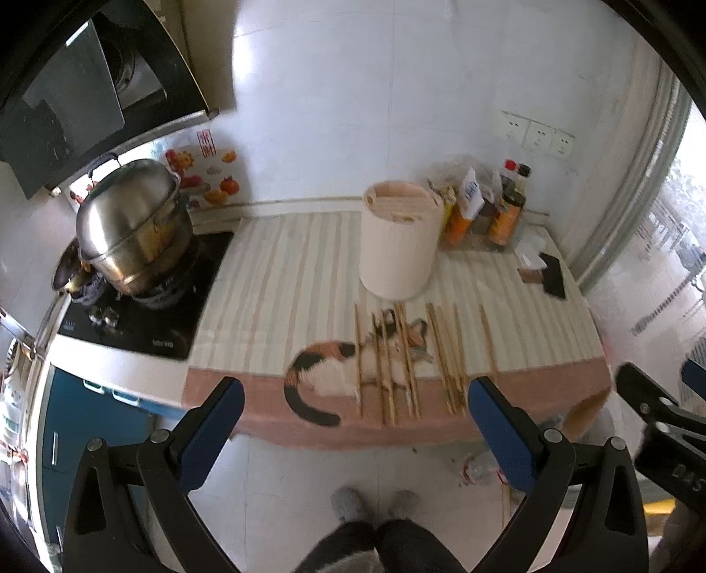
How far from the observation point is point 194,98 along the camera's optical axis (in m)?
0.353

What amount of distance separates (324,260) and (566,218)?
2.436 feet

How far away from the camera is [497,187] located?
53.0cm

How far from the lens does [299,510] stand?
0.855 m

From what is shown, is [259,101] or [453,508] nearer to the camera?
[259,101]

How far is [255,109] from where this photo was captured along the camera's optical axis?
1.544ft

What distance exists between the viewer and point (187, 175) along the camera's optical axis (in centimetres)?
59.4

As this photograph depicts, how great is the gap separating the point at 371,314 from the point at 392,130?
0.422 m

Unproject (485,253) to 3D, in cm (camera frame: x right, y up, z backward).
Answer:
(33.2, 11.6, -62.6)

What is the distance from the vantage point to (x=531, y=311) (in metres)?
0.525

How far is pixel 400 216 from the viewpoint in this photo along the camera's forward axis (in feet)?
1.349

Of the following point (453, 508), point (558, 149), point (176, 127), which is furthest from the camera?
point (453, 508)

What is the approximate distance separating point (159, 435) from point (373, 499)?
114.5 centimetres

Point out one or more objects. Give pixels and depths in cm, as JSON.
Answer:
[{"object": "steel pot", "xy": [133, 229], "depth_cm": 36.7}, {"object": "cream utensil holder", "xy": [399, 240], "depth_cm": 41.9}, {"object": "black stove", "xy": [146, 309], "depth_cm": 53.5}, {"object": "striped cat-print cloth", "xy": [274, 282], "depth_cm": 58.1}]

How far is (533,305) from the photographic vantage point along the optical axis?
1.756 feet

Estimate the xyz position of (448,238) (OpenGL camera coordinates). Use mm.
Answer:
(224, 147, -615)

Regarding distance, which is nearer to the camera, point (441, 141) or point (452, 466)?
point (441, 141)

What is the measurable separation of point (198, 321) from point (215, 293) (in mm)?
78
